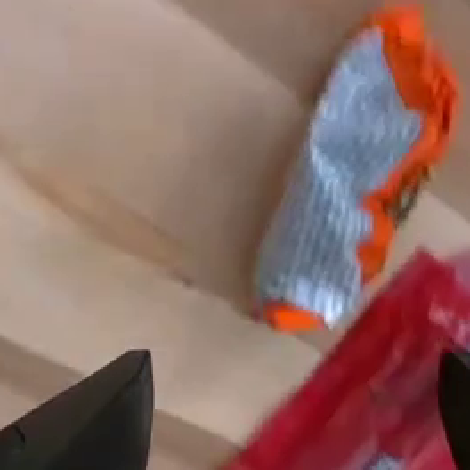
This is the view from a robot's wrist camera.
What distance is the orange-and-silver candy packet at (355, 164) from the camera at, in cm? The camera is 12.9 cm from the orange-and-silver candy packet at (355, 164).
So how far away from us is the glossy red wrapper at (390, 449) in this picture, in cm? Depth: 16.6 cm.
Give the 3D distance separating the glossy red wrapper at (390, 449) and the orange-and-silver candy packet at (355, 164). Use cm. It's about 8.5 cm.
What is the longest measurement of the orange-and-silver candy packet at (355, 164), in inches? Best guess, 3.0 in.
